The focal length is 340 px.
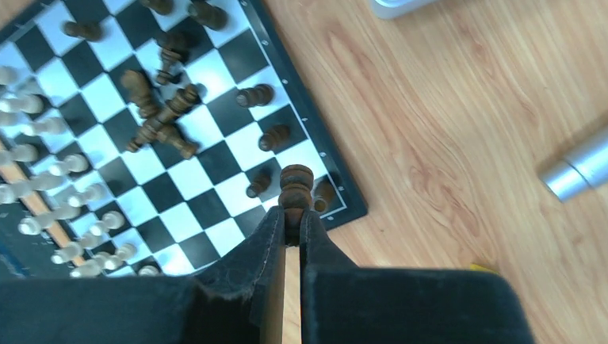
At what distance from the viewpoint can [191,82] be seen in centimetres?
27.4

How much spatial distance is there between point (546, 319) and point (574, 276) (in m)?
0.048

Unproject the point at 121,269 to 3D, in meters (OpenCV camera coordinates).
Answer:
(-0.183, 0.098, 0.341)

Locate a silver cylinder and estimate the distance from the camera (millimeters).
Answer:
[602, 154], 228 millimeters

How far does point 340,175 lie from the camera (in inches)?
10.80

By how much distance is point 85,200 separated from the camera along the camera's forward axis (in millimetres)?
302

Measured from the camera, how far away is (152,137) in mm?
279

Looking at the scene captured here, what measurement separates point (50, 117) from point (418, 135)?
12.53 inches

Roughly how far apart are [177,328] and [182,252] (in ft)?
1.034

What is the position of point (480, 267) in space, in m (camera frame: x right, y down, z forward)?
(0.154, 0.083, 0.292)

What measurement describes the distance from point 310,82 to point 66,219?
273mm

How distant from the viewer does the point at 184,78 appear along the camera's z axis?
10.81 inches

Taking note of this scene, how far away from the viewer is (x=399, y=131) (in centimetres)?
27.3

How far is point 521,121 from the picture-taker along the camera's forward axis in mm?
254

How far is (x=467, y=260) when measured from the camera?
293mm

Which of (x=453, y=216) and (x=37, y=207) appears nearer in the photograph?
(x=453, y=216)

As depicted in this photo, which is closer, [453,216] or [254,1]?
[254,1]

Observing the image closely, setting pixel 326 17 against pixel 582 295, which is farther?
pixel 582 295
